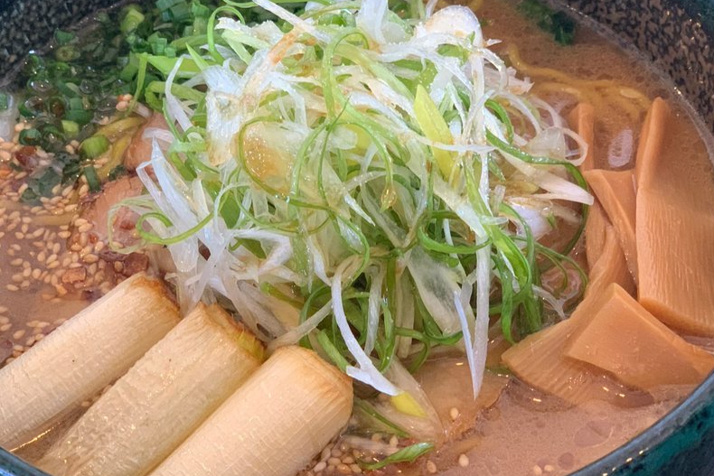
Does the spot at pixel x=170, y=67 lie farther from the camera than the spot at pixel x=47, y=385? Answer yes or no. yes
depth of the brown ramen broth 311 mm
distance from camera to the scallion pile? 315 mm
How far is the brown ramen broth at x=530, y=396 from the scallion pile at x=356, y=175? 57 mm
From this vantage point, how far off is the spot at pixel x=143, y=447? 300 mm
